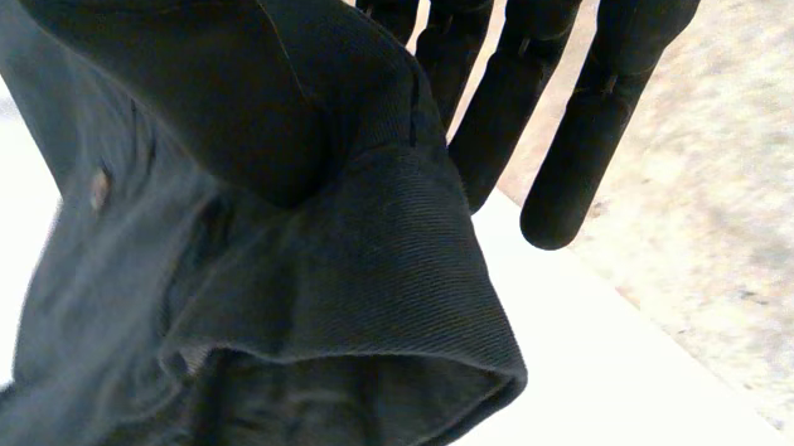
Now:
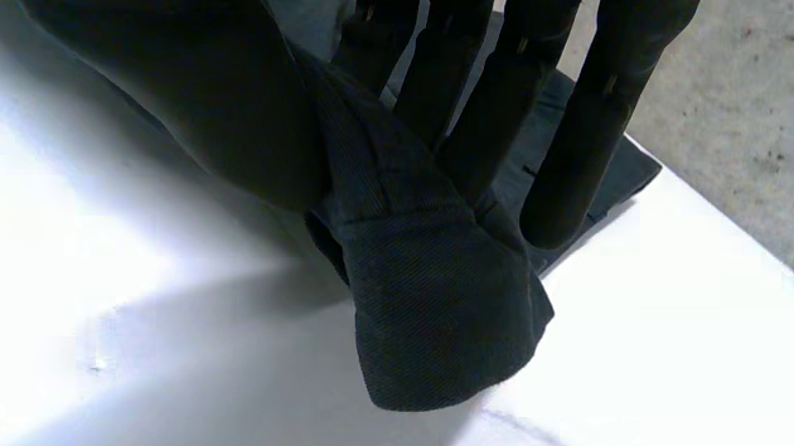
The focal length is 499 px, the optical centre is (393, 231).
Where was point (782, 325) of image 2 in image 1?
[577, 348]
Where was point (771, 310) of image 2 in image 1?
[573, 336]
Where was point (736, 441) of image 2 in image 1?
out of view
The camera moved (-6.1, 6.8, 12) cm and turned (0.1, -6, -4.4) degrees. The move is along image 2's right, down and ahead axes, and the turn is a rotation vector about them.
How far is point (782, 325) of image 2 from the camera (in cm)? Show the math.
Same point in image 1: (577, 348)
Lens distortion: small
Corrected for the turn = (577, 348) rotated by (-0.1, 6, 4.4) degrees = (629, 371)
Disparity in x = 629 - 782 = -153 px
Pixels from centre = 629 - 393 = 236 px
Depth = (focal length * move right - pixels from centre * move ahead) / disparity = (499 * (-6.1) - 236 * 12) / (-153) = (-3043.9 - 2832) / (-153) = -5875.9 / (-153) = 38.4 cm
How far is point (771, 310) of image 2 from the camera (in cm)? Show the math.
Same point in image 1: (573, 336)
Lens distortion: small
Corrected for the turn = (573, 336) rotated by (-0.1, 6, 4.4) degrees = (625, 358)
Disparity in x = 625 - 771 = -146 px
Pixels from centre = 625 - 393 = 232 px
Depth = (focal length * move right - pixels from centre * move ahead) / disparity = (499 * (-6.1) - 232 * 12) / (-146) = (-3043.9 - 2784) / (-146) = -5827.9 / (-146) = 39.9 cm
